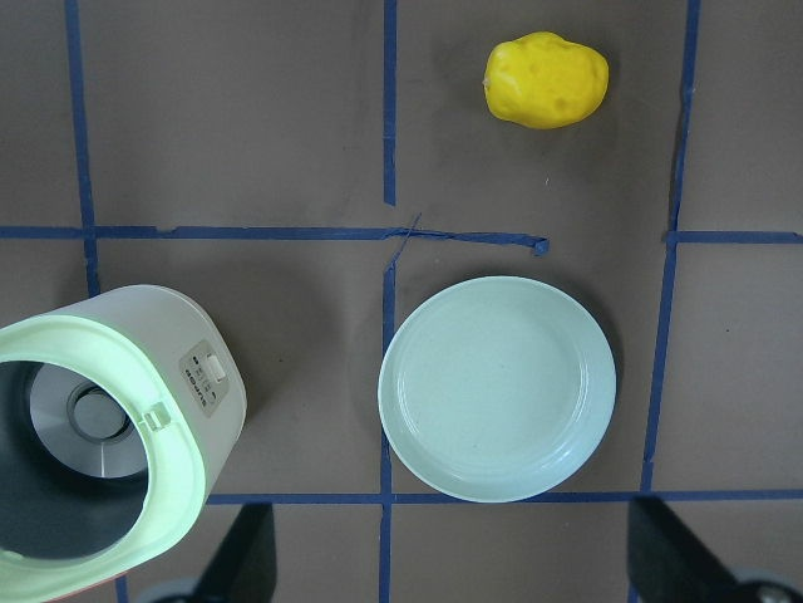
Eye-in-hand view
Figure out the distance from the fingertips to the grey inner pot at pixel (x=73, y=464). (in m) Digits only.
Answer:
0.40
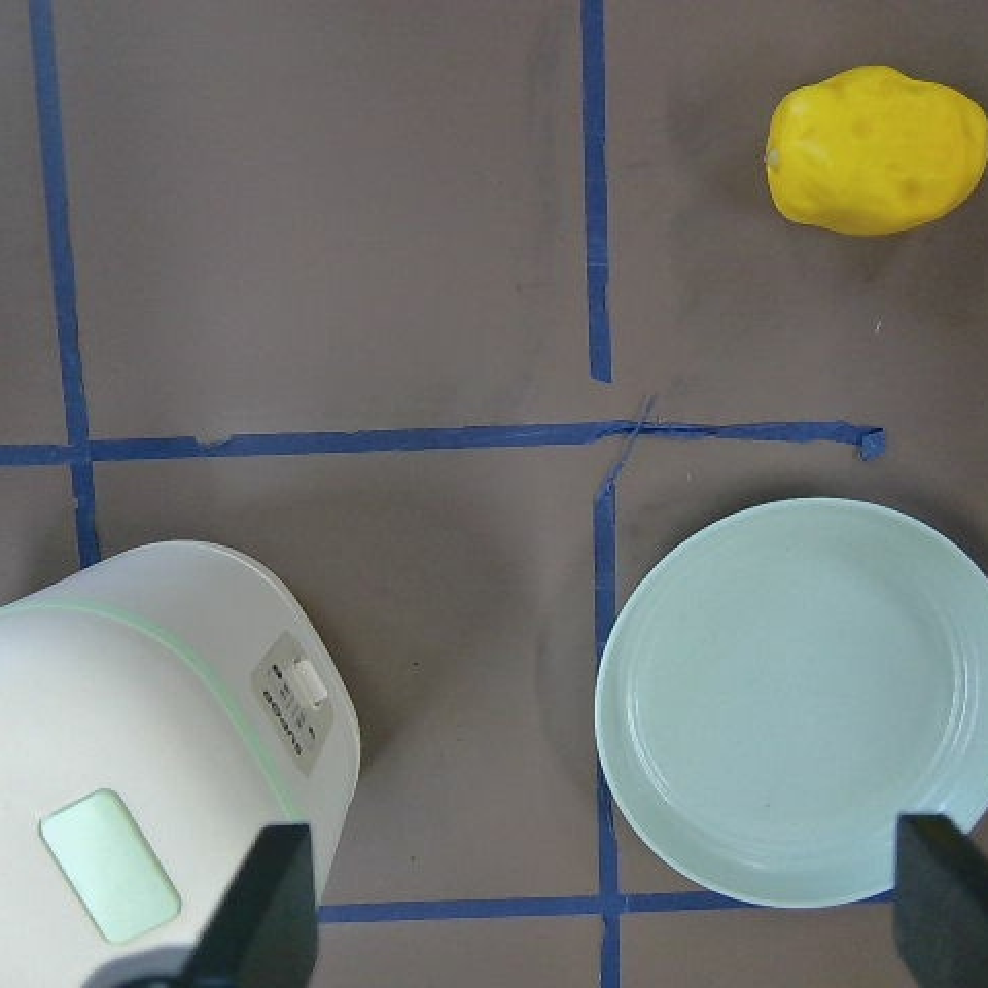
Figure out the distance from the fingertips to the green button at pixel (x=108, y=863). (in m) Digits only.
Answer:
0.19
